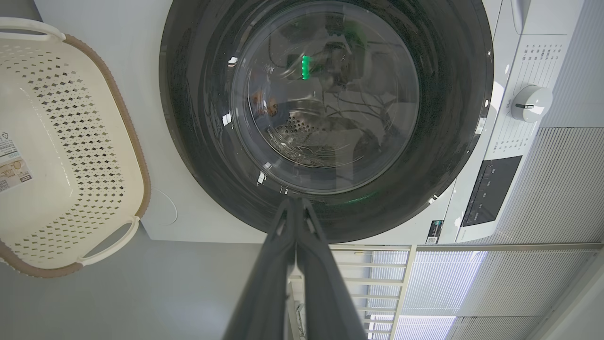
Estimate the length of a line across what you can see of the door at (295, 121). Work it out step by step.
Physical span ≈ 42.9 cm
Endpoints: (166, 121), (478, 121)
Span in the image = 478 - 166 = 312 px
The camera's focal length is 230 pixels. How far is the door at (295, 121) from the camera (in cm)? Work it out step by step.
Depth = focal length × physical span / span in the image = 230 × 42.9 / 312 = 31.6 cm
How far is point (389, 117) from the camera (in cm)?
35.0
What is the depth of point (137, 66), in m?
0.333
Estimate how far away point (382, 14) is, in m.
0.278
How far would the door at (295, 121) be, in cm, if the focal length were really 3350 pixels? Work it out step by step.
Depth = focal length × physical span / span in the image = 3350 × 42.9 / 312 = 460.6 cm
